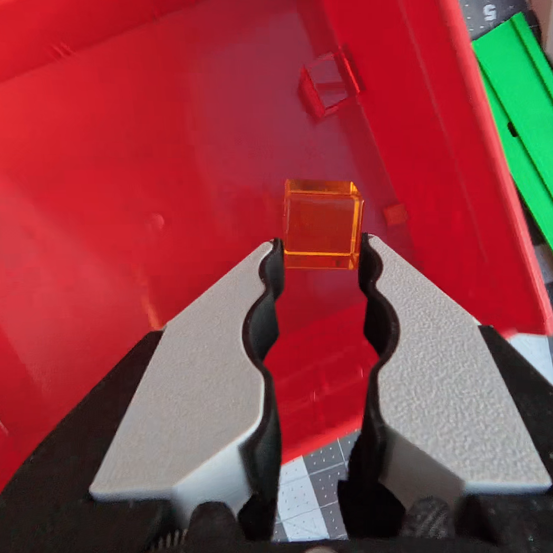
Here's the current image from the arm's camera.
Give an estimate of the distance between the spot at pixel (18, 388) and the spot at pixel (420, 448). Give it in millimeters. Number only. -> 258
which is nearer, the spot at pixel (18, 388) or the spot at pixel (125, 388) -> spot at pixel (125, 388)
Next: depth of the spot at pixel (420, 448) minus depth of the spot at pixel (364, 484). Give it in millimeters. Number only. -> -194
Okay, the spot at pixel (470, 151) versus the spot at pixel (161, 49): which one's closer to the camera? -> spot at pixel (470, 151)
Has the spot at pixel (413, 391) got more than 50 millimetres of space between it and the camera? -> yes
